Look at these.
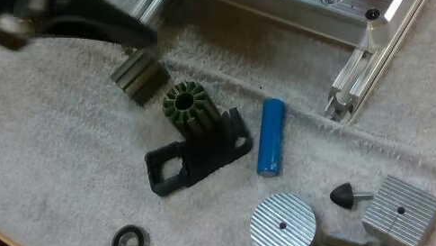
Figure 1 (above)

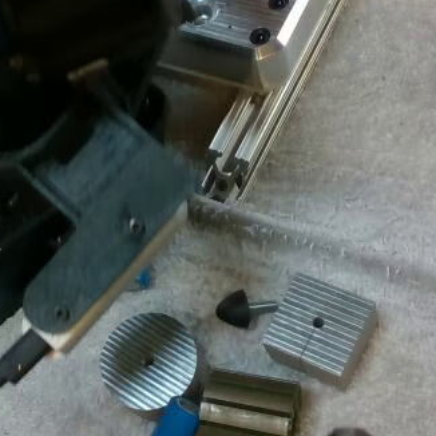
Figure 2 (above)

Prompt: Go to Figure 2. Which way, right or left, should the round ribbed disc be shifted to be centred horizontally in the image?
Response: Right

